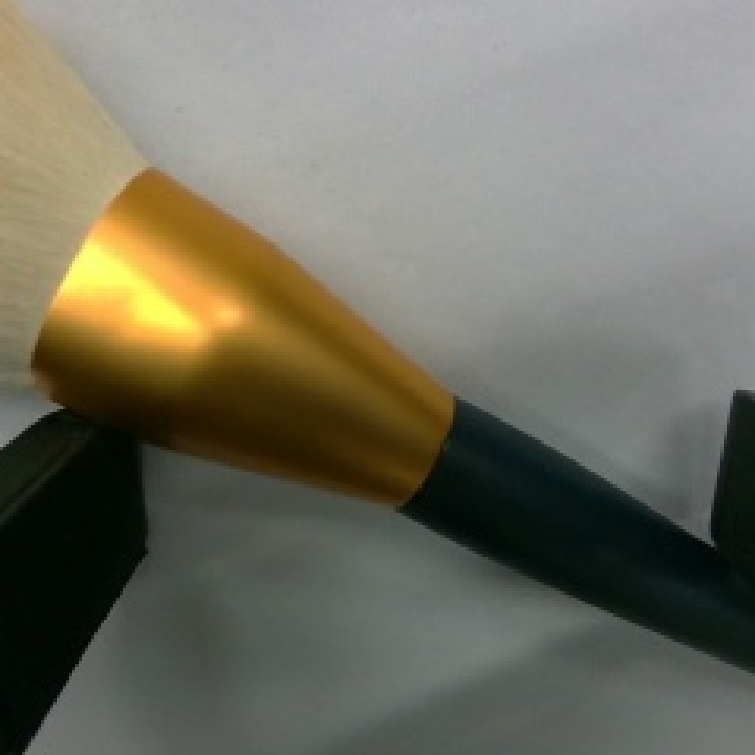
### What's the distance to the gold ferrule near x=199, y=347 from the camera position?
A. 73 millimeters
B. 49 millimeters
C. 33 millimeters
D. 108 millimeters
A

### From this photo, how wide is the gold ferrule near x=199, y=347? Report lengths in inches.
0.9 inches

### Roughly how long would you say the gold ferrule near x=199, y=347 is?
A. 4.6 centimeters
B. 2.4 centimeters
A

